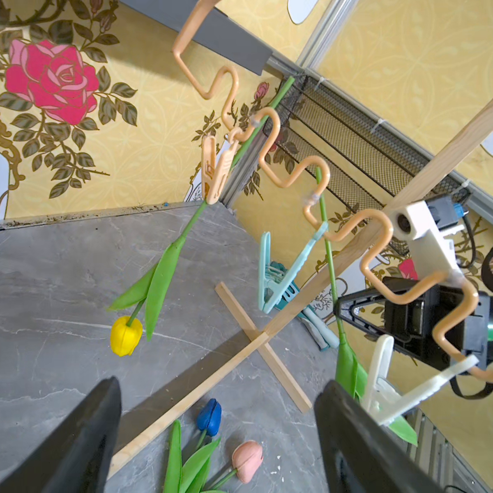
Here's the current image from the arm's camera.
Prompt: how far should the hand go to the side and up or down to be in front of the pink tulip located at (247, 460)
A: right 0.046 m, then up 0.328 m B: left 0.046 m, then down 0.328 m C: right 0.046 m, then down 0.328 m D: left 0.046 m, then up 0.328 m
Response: C

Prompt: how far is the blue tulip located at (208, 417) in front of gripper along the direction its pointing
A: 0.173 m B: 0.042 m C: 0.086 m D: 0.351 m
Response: A

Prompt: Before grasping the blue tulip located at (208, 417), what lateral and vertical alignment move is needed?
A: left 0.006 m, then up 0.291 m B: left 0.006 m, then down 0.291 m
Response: B

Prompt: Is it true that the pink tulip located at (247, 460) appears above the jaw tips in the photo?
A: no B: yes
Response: A

